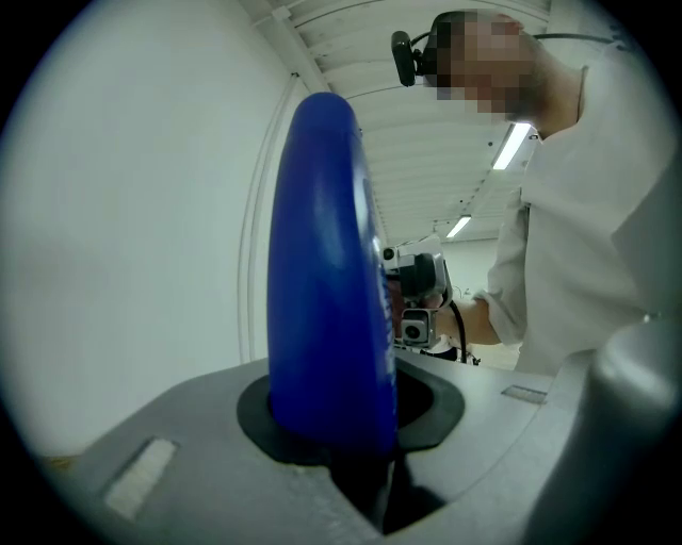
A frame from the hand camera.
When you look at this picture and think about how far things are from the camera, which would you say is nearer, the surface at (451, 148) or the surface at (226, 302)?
The surface at (226, 302).

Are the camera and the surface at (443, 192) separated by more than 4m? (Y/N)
N.

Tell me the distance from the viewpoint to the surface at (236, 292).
~0.45m.

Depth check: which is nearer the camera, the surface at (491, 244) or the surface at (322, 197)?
The surface at (322, 197).

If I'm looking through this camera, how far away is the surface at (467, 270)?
~3.94m.

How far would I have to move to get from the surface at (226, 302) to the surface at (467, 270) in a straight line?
~5.25m.

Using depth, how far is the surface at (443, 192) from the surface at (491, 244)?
~2.85m.

